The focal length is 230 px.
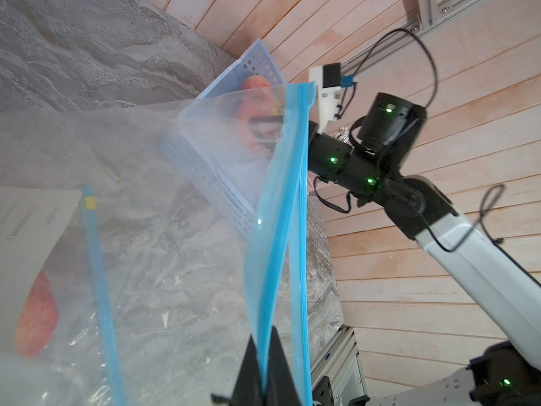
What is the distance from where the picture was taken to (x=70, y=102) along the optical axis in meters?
0.27

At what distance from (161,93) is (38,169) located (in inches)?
7.85

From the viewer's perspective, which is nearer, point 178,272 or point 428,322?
point 178,272

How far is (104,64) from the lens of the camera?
0.31 meters

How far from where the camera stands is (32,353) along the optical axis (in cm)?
20.1

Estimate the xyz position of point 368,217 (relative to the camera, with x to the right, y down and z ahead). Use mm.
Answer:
(280, 41, 664)

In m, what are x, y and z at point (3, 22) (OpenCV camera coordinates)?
(-0.283, -0.180, 0.236)

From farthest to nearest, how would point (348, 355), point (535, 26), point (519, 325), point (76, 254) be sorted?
point (348, 355)
point (535, 26)
point (519, 325)
point (76, 254)

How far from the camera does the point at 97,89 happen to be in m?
0.29

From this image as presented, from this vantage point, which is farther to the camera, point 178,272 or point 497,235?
point 497,235

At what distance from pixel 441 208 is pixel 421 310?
462mm

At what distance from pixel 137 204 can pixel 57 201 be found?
0.08 metres

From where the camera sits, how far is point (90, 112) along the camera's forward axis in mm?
281

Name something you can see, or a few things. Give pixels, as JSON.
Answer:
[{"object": "clear zip-top bag", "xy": [157, 176]}]

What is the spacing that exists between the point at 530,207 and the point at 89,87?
823 millimetres

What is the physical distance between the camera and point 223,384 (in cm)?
33.8

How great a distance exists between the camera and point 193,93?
1.367 feet

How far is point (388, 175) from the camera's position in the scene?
30.0cm
